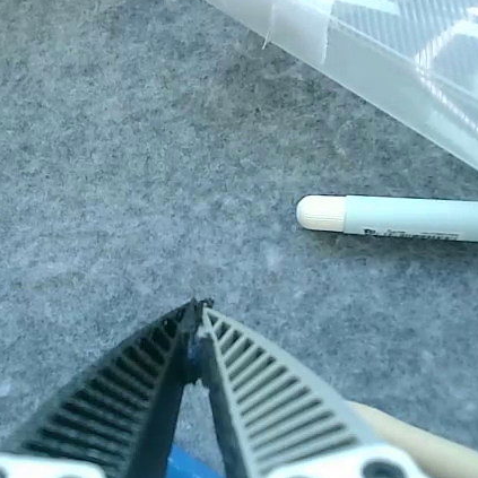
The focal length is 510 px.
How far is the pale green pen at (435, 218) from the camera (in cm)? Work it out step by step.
Real size ≈ 1.3 cm
Edges: (434, 238), (436, 200)
Size in pixels = √((436 − 434)² + (238 − 200)²) = 38 px
Distance from the camera = focal length × real size / size in pixels = 510 × 1.3 / 38 = 17.4 cm
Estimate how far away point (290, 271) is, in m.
0.177
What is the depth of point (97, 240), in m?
0.195
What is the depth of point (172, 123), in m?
0.213
